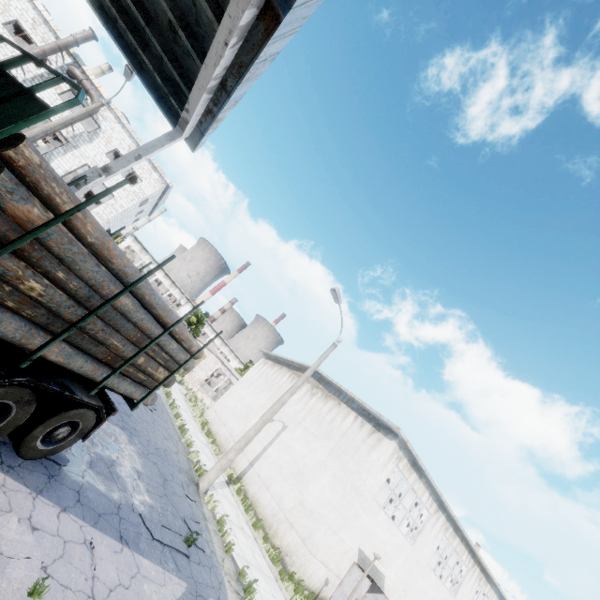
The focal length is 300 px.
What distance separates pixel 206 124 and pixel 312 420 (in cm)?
1715

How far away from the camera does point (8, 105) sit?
304 cm

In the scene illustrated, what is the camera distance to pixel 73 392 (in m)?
5.57

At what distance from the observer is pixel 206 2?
6.03 m

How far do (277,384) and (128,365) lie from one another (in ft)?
63.4

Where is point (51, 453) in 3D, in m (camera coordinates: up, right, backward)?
(-3.05, -4.96, -5.97)

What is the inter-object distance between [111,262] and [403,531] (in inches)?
1969

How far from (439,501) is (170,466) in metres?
16.2

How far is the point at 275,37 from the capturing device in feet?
18.0

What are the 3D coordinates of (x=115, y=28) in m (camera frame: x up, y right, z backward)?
(8.10, -5.50, -8.95)

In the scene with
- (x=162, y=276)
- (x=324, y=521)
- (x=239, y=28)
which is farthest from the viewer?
(x=162, y=276)

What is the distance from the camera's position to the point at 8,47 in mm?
20203

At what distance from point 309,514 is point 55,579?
42.3 feet

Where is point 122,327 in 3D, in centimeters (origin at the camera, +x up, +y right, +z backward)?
(-50, -319, -538)

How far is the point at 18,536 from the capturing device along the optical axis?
14.1ft

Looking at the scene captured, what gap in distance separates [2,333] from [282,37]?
22.0 ft

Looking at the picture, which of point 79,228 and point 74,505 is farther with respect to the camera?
point 74,505

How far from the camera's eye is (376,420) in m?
17.0

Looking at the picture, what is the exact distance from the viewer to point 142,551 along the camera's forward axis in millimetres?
6340

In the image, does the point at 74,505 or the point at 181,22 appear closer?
the point at 74,505

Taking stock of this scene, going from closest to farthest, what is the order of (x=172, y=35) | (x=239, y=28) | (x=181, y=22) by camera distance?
(x=239, y=28), (x=181, y=22), (x=172, y=35)

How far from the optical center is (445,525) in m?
19.0

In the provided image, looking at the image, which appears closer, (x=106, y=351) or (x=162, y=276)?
(x=106, y=351)
